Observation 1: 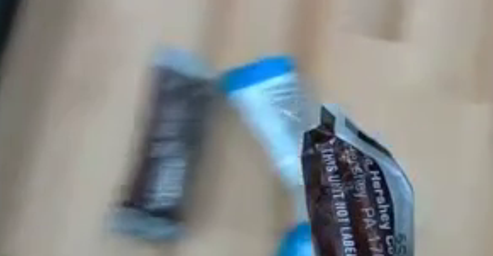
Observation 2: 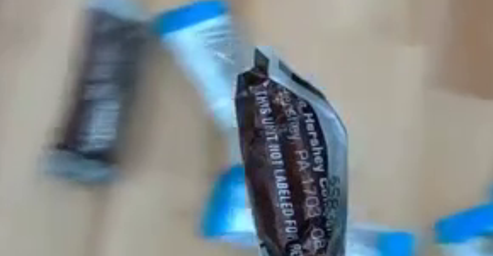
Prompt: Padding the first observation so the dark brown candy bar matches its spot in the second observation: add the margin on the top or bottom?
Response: Bottom

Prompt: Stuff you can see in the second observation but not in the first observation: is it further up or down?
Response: Down

